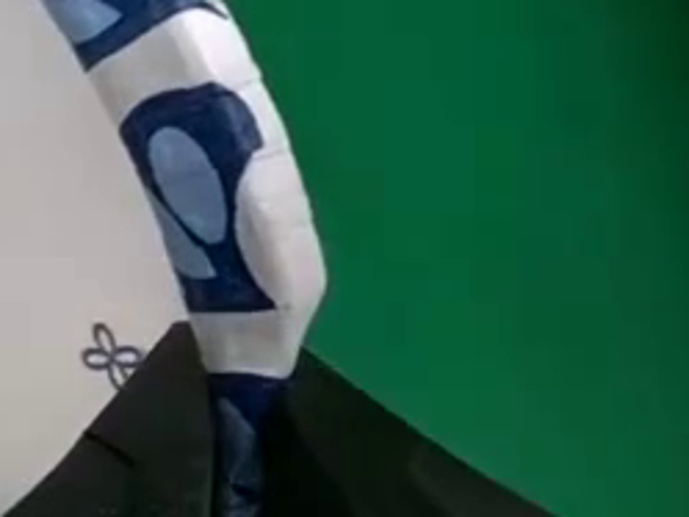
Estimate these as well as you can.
1. Order the spot at pixel <579, 258> and the spot at pixel <327, 424> by distance to the camera: which is closest? Answer in a sentence.
That's the spot at pixel <327, 424>.
2. Order the spot at pixel <648, 512> and the spot at pixel <125, 449> by distance to the camera: which is closest? Answer in a sentence.
The spot at pixel <125, 449> is in front.
3. Tell me how far into the scene the spot at pixel <682, 92> sits, measured from the camera. In centimetres, please. Tell me briefly.
Approximately 29.0 cm.
